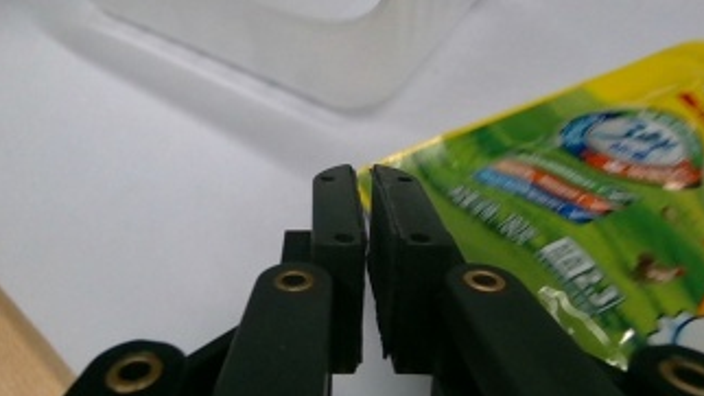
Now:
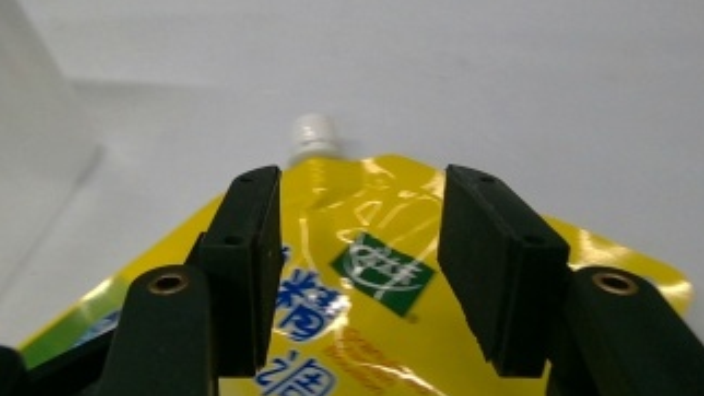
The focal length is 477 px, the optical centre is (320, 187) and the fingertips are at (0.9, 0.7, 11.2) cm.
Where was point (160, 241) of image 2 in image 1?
[585, 81]
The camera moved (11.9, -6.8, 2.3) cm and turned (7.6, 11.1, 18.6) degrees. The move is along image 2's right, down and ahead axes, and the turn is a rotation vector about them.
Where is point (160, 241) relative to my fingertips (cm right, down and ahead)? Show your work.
Same point in image 1: (585, 81)
Lens distortion: small
With the camera's turn undone = (585, 81) rotated by (-7.6, -11.1, -18.6) degrees = (438, 94)
Parallax in x = 438 - 160 = 278 px
Pixels from centre = 438 - 320 = 118 px
Depth = (focal length * move right - pixels from centre * move ahead) / parallax = (477 * 11.9 - 118 * 2.3) / 278 = (5676.3 - 271.4) / 278 = 5404.9 / 278 = 19.4 cm
Right of the camera = (x - centre x) * depth / focal length = (160 - 320) * 19.4 / 477 = -6.5 cm
Down from the camera = (y - centre y) * depth / focal length = (241 - 187) * 19.4 / 477 = 2.2 cm
From the fingertips = (right, down, depth) - fingertips = (-6.5, 2.2, 19.4) - (0.9, 0.7, 11.2) = (-7.4, 1.5, 8.2) cm
Between the fingers? no
